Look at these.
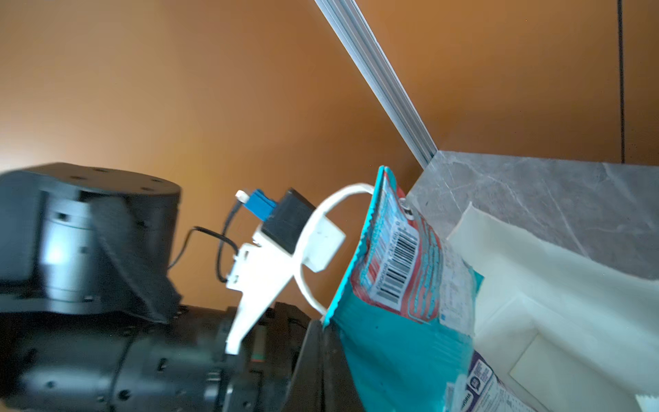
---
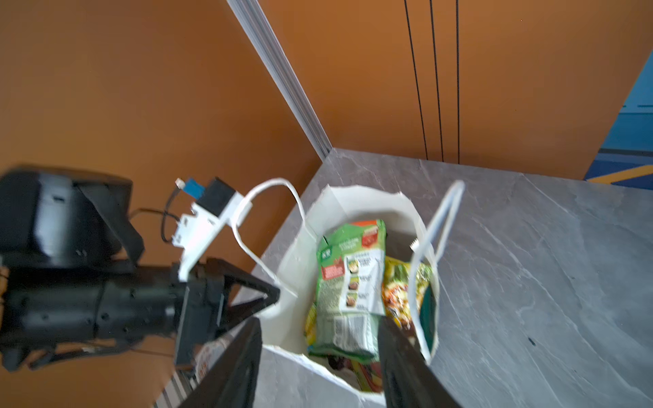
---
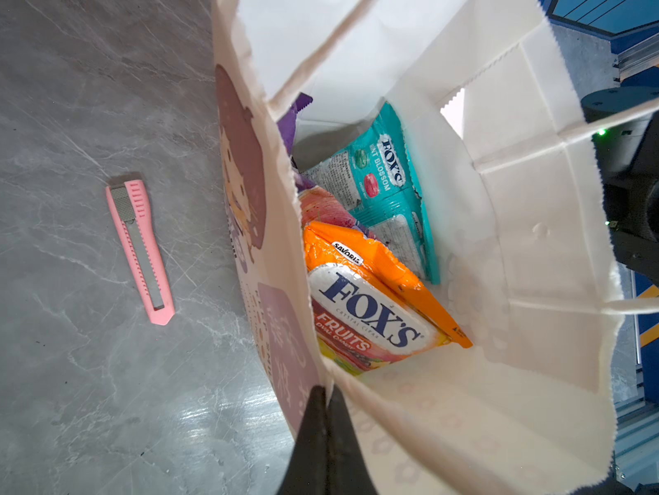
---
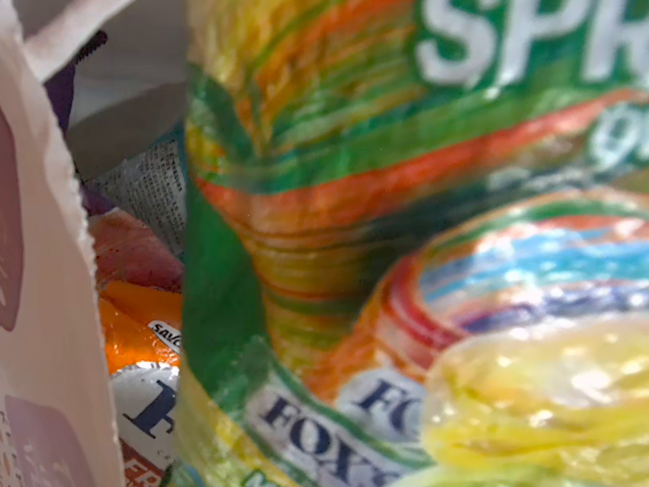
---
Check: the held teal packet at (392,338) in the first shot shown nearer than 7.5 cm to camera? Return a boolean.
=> False
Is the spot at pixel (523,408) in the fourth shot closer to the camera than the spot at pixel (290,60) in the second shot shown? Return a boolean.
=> True
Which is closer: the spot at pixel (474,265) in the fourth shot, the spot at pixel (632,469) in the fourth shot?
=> spot at pixel (474,265) in the fourth shot
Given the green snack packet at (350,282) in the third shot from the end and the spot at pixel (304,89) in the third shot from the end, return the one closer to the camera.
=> green snack packet at (350,282) in the third shot from the end
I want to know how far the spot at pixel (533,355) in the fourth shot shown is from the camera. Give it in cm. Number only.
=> 7.6
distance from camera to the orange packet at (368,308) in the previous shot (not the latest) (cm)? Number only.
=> 18.5
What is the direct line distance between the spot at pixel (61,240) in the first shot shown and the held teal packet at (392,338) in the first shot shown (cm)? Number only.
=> 15.1
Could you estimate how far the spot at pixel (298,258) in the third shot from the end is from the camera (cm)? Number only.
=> 30.2
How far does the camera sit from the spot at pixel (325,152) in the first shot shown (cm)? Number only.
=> 52.3
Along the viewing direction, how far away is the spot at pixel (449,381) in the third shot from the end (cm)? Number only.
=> 35.4
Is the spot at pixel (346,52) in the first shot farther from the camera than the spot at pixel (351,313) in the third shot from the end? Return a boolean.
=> True
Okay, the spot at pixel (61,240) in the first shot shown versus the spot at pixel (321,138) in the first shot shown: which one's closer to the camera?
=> spot at pixel (61,240) in the first shot shown
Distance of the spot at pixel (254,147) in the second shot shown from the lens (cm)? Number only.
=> 62.2
